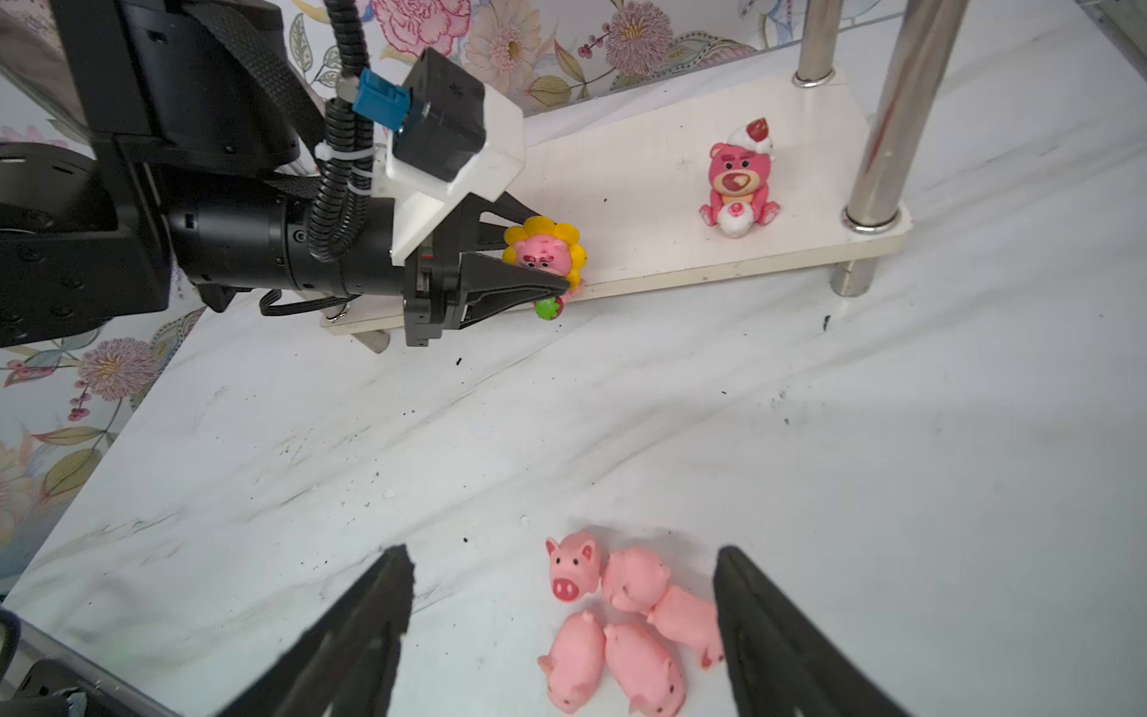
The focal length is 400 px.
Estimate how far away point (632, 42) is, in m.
0.554
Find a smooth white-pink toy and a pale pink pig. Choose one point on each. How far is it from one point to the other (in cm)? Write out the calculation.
Smooth white-pink toy: at (571, 665), depth ≈ 23.1 cm
Pale pink pig: at (639, 661), depth ≈ 22.0 cm
Difference across the image ≈ 3.8 cm
Depth difference = 23.1 - 22.0 = 1.1 cm
Distance = sqrt(difference across the image^2 + depth difference^2) = sqrt(3.8^2 + 1.1^2) = 4.0 cm
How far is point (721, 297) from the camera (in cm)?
34.0
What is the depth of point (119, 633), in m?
0.389
